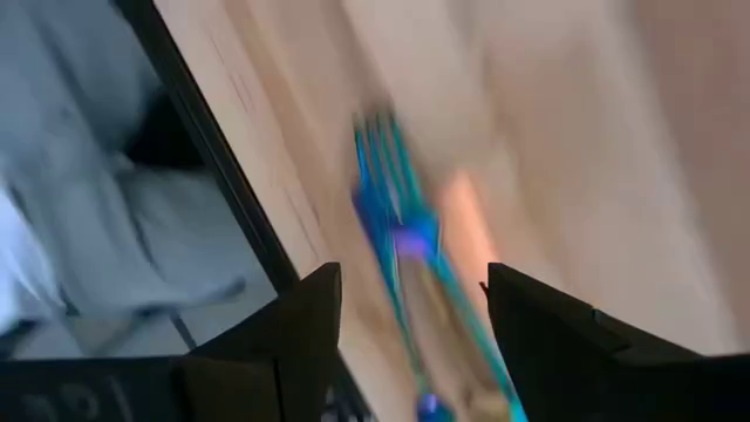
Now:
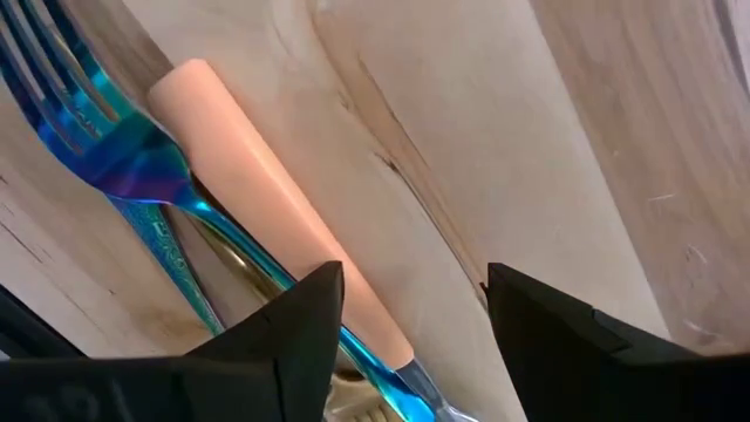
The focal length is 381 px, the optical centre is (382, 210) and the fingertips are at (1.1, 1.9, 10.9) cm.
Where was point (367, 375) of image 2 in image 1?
[499, 386]
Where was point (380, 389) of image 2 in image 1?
[507, 399]
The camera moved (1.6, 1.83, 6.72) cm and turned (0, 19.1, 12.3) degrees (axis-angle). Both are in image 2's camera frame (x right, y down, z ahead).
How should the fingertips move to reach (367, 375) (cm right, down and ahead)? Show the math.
In image 1: (499, 386)
Lens distortion: small, but the parallax is too slight for a reliable depth
Depth by eye: about 13.1 cm
Right of the camera = (x - centre x) * depth / focal length = (367 - 382) * 13.1 / 381 = -0.5 cm
Down from the camera = (y - centre y) * depth / focal length = (375 - 210) * 13.1 / 381 = 5.7 cm
Offset = (right, down, depth) - fingertips = (-0.5, 5.7, 13.1) - (1.1, 1.9, 10.9) = (-1.6, 3.8, 2.2) cm
Between the fingers? no
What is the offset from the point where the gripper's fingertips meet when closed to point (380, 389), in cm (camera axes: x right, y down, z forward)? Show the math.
In image 1: (507, 399)
Lens distortion: small
Without the rotation = (507, 399) rotated by (0, -19.1, -12.3) degrees = (411, 371)
Shift in x = 411 - 380 = 31 px
Pixels from centre = 411 - 382 = 29 px
Depth = (focal length * move right - pixels from centre * move ahead) / shift = (381 * 1.6 - 29 * 6.72) / 31 = (609.6 - 194.88) / 31 = 414.72 / 31 = 13.4 cm
Right of the camera = (x - centre x) * depth / focal length = (380 - 382) * 13.4 / 381 = -0.1 cm
Down from the camera = (y - centre y) * depth / focal length = (389 - 210) * 13.4 / 381 = 6.3 cm
Offset = (right, down, depth) - fingertips = (-0.1, 6.3, 13.4) - (1.1, 1.9, 10.9) = (-1.2, 4.4, 2.5) cm
Between the fingers? no
